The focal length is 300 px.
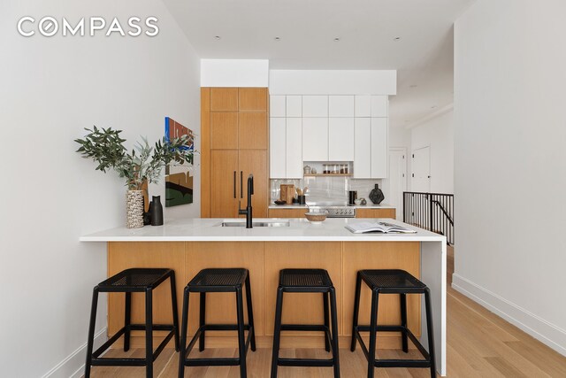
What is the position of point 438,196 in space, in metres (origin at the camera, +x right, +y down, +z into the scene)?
(3.81, 0.20, 7.30)

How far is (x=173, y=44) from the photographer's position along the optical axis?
11.2 ft

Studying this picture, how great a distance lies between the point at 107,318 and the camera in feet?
6.91

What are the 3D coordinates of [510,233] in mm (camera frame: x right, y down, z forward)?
(2001, 389, 2615)

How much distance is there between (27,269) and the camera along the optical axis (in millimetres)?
1490

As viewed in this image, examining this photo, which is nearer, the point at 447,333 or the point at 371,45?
the point at 447,333

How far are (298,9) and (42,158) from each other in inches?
109

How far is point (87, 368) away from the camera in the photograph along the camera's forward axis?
1.64 m

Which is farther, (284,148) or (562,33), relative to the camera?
(284,148)

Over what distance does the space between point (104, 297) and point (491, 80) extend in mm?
3811

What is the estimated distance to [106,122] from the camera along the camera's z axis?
212 centimetres

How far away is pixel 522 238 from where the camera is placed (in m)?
2.49

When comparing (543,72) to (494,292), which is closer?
(543,72)

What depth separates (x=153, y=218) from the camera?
2.27m

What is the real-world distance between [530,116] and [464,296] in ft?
6.26

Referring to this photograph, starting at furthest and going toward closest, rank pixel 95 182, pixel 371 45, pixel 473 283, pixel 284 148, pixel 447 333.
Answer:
pixel 284 148 → pixel 371 45 → pixel 473 283 → pixel 447 333 → pixel 95 182

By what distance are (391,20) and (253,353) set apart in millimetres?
3606

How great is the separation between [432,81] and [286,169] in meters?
3.12

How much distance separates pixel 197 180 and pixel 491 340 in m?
3.65

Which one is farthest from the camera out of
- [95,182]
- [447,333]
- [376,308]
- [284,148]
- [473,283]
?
[284,148]

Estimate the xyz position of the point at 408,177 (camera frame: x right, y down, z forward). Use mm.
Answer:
(3764, -346, 8953)

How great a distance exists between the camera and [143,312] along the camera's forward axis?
2123mm

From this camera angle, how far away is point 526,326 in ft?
7.80
